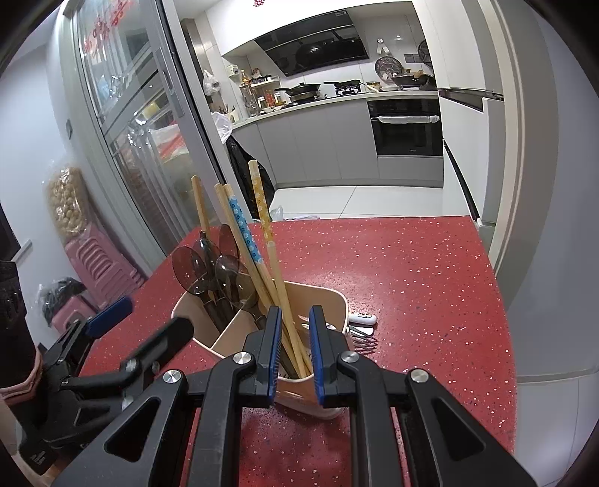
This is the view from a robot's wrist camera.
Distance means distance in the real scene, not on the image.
Going straight from pixel (160,233) to pixel (255,141) covers 1.414 metres.
When pixel (160,233) and pixel (255,141) are compared by distance to the camera, the closer is pixel (160,233).
Measured from the camera, pixel (307,253) is 0.424 metres away.
The camera is separated from pixel (95,257) by 1.010 metres.
The depth of pixel (178,266) is 0.204 metres.
Pixel (359,320) and pixel (434,184) differ in depth, and the closer of them is pixel (359,320).
The real-world distance between pixel (359,320) and pixel (178,266) is approximately 0.216 metres.
